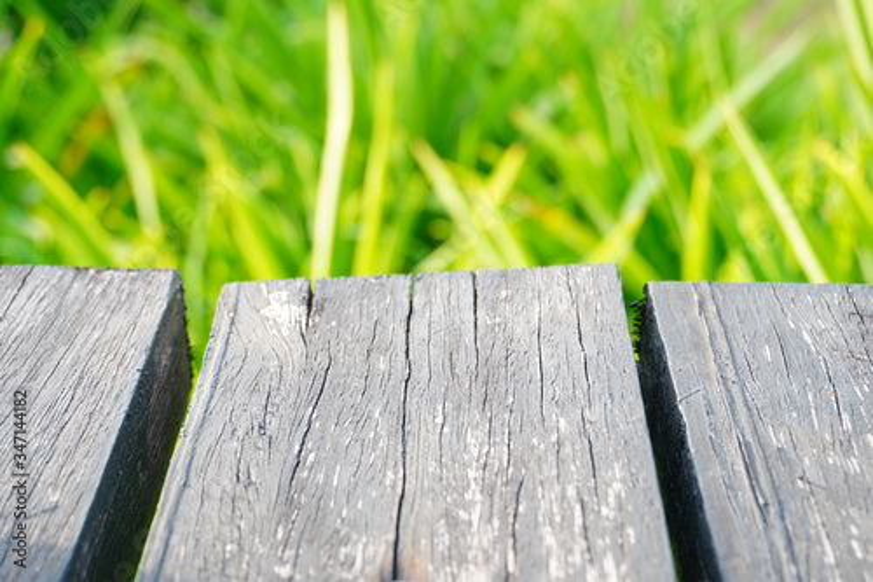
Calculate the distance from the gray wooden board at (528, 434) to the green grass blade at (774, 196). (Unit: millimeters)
333 mm
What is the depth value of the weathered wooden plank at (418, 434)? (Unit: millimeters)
381 mm
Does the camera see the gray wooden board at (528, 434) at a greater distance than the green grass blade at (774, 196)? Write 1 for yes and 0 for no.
0
